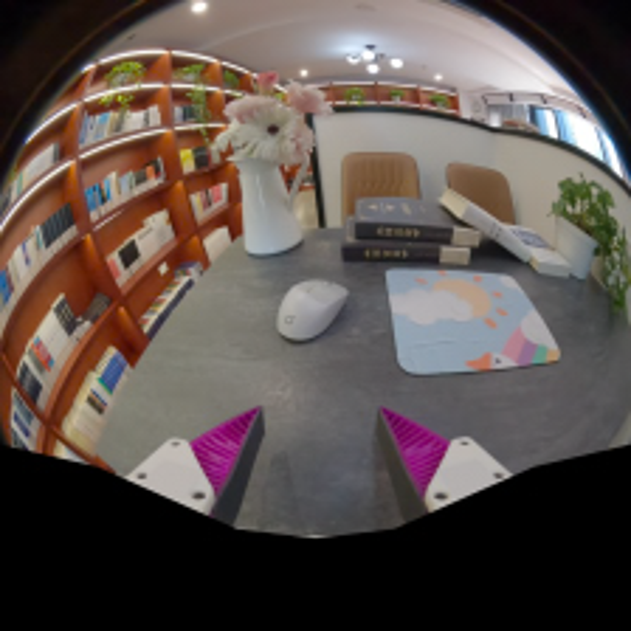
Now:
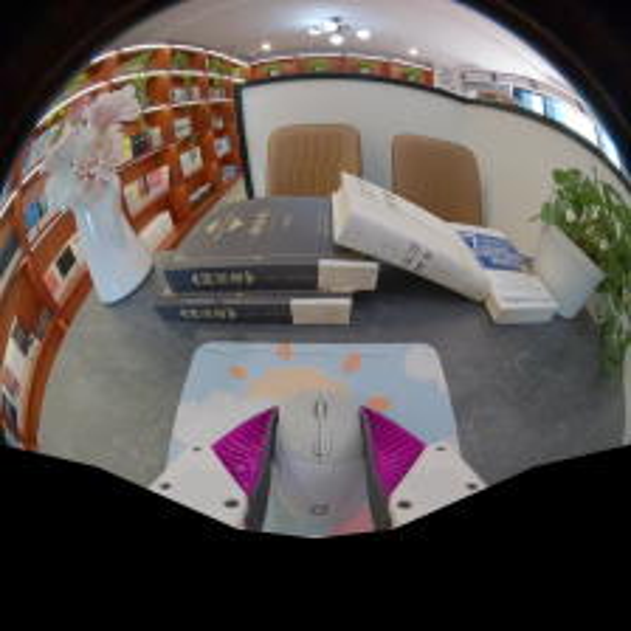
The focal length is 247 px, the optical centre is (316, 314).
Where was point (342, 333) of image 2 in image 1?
[466, 268]
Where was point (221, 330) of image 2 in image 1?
[396, 263]
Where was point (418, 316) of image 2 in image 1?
[499, 265]
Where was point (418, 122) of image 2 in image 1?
[459, 151]
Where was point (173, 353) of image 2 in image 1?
[365, 275]
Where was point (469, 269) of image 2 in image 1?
[519, 240]
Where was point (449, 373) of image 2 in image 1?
[522, 287]
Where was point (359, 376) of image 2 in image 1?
[483, 284]
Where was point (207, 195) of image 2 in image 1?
hidden
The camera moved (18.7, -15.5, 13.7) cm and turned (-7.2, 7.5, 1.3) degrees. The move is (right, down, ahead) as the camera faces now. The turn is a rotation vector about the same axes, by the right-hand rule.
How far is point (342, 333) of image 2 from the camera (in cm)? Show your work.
Match in image 1: (466, 268)
Lens distortion: too large to triangulate
Depth by eye ≈ 25.3 cm
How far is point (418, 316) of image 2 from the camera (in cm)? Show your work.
Match in image 1: (499, 265)
Lens distortion: too large to triangulate
Depth by eye ≈ 26.4 cm
